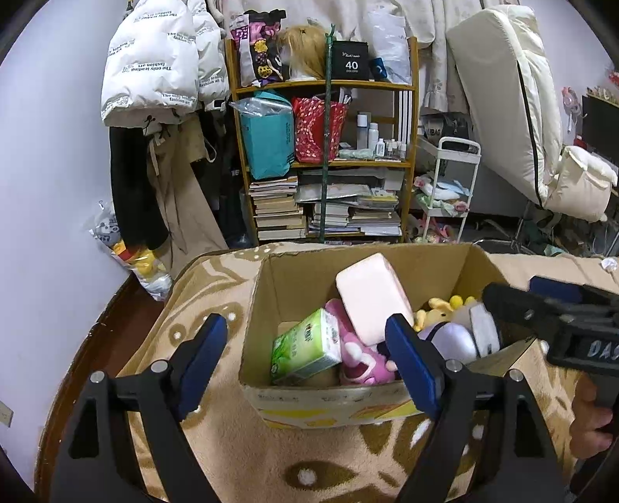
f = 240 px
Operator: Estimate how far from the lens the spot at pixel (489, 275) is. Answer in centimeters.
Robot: 20.7 centimeters
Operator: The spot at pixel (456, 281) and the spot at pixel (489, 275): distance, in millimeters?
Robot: 61 millimeters
